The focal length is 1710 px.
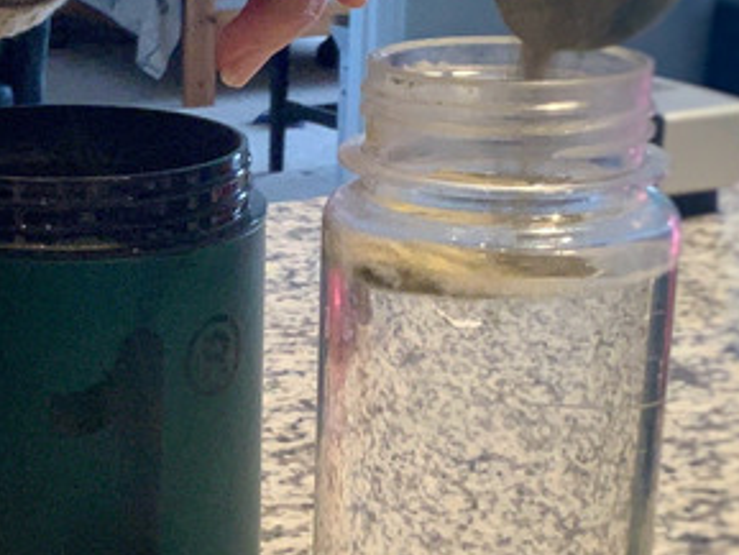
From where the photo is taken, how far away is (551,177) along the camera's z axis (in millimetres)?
490

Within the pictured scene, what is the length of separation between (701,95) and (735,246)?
94 mm

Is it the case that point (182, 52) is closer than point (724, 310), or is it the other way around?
point (182, 52)

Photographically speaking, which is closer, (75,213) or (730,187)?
(75,213)

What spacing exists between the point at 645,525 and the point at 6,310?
0.70ft

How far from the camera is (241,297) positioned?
592 millimetres

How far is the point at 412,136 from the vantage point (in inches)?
19.4

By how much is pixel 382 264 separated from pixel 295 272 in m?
0.56

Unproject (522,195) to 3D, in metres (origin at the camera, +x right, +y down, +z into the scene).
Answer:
(0.04, -0.02, 0.49)

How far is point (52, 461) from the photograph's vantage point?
564 millimetres

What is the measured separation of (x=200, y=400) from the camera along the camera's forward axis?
584 mm

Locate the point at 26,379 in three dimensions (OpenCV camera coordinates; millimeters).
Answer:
(-113, 34, 556)

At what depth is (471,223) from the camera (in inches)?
19.6

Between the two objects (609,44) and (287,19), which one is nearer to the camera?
(609,44)

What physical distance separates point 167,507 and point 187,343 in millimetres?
58

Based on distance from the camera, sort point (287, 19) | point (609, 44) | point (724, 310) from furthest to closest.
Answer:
point (724, 310), point (287, 19), point (609, 44)

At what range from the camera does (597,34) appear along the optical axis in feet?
1.44

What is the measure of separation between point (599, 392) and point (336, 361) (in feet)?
0.28

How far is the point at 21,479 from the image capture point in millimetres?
565

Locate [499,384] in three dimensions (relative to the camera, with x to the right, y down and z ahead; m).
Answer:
(0.04, 0.04, 0.58)

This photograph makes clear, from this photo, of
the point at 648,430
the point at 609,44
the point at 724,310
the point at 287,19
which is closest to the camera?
the point at 609,44

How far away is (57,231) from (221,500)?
0.39 feet

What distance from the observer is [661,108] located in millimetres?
1051
